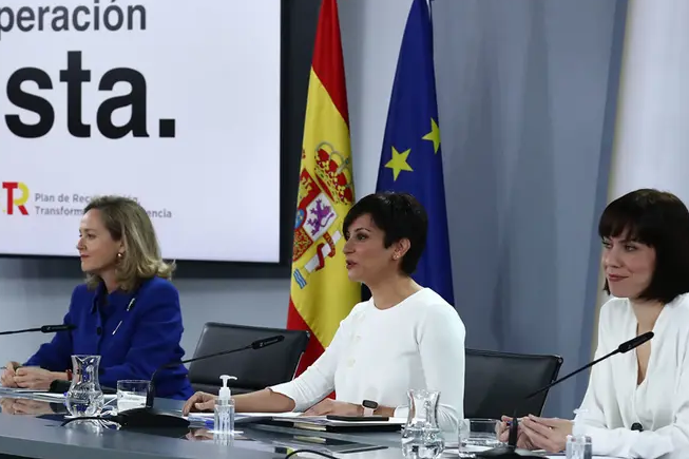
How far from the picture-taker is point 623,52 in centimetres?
815

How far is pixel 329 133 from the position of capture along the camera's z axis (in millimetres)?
8852

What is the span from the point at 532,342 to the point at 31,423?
13.1ft

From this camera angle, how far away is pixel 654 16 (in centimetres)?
765

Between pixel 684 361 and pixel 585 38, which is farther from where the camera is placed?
pixel 585 38

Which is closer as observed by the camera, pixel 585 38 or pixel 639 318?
pixel 639 318

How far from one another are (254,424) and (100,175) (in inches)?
187

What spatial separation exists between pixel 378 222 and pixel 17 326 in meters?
4.75

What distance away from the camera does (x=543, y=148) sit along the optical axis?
869 centimetres

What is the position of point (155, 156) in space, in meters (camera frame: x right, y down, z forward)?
(-0.80, -0.31, 9.58)

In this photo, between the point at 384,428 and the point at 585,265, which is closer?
the point at 384,428

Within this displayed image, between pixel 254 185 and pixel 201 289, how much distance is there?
854mm

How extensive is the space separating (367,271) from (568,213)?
2.65 meters

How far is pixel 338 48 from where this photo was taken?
898 centimetres

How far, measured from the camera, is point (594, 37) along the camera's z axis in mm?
8527

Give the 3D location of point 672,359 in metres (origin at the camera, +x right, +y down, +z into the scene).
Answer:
(0.69, 0.27, 4.77)

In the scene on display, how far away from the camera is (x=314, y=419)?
5.22m

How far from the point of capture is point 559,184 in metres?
8.65

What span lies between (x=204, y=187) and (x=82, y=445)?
16.8ft

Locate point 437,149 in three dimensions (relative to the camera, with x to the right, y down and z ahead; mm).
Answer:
(345, -298, 8417)

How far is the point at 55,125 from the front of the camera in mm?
9904
